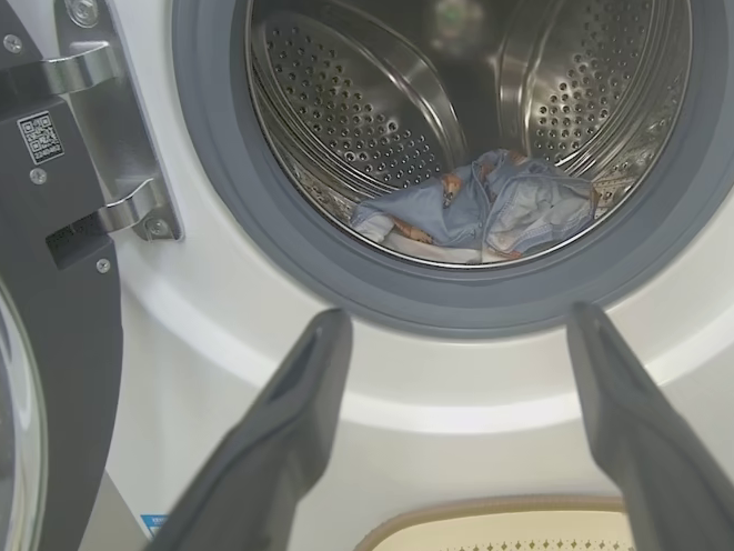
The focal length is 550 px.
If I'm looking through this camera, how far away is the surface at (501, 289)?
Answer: 38.8 cm
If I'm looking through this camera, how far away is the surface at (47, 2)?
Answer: 27.6 cm
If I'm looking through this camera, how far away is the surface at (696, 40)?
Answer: 28.2 cm
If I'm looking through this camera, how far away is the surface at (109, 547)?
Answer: 54.7 cm
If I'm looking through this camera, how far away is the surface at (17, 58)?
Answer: 24.3 cm
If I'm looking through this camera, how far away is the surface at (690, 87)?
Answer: 29.7 cm
